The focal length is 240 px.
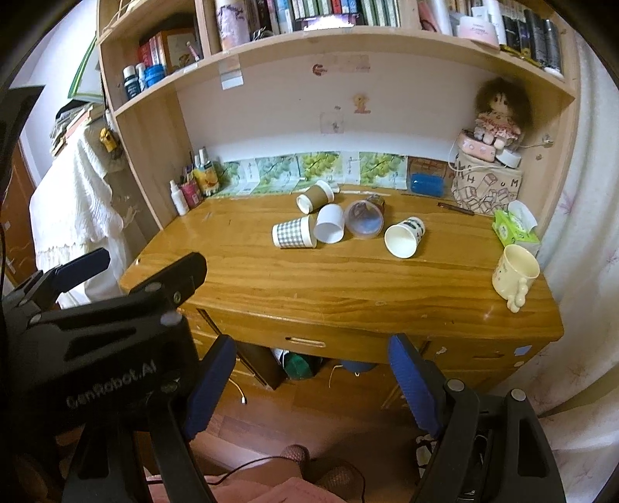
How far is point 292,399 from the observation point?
96.0 cm

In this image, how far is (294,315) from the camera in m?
0.41

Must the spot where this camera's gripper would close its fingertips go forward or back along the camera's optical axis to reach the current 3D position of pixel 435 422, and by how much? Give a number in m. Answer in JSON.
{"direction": "back", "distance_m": 0.068}

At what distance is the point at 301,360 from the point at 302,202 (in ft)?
1.98

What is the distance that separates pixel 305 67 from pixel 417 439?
138.1 cm

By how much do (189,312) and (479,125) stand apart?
3.007 ft

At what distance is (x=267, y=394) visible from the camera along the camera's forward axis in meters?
0.99

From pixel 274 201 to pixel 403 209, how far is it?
15.16 inches

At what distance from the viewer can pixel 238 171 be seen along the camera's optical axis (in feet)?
2.68

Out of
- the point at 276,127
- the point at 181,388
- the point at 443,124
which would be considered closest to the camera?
the point at 181,388

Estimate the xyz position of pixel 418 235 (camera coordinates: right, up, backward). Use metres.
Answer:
(0.216, 0.078, -0.450)

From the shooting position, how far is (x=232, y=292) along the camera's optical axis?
0.46 m

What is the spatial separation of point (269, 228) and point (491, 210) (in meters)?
0.64

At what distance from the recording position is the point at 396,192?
0.67m

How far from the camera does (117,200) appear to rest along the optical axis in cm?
54.9

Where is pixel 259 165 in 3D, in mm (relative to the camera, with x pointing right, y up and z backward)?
(-196, 388, -783)

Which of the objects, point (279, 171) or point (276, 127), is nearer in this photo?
point (276, 127)

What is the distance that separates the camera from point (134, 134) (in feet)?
1.58

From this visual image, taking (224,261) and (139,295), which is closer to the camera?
(139,295)

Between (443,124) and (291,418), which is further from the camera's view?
(291,418)

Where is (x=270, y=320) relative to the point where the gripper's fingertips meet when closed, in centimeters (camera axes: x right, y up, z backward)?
(-7.9, -5.0, -29.5)

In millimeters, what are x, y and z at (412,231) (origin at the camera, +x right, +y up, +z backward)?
(197, 83, -437)

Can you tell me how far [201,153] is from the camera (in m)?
0.71

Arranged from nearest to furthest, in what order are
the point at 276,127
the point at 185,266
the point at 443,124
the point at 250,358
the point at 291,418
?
the point at 185,266, the point at 443,124, the point at 276,127, the point at 250,358, the point at 291,418

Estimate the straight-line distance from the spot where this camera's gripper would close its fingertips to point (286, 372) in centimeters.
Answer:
101.9

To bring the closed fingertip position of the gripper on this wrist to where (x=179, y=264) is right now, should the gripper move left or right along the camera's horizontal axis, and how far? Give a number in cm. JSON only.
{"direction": "left", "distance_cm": 6.5}

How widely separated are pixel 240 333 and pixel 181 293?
47.7 cm
